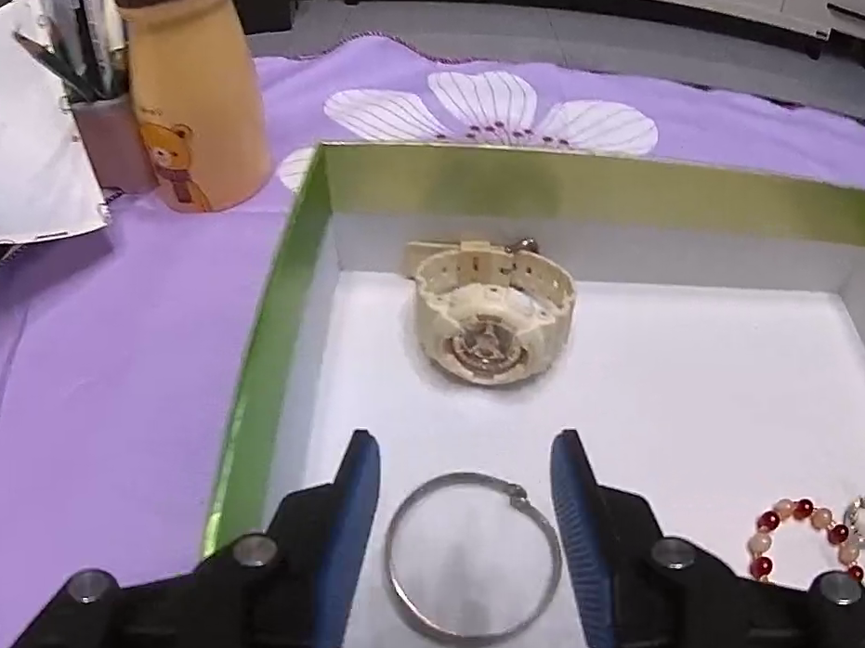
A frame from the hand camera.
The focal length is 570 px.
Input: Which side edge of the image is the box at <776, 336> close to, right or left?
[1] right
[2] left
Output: 1
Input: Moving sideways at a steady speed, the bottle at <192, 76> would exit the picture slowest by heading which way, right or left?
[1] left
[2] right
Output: 2
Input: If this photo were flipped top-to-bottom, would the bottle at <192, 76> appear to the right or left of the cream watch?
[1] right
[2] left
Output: 2
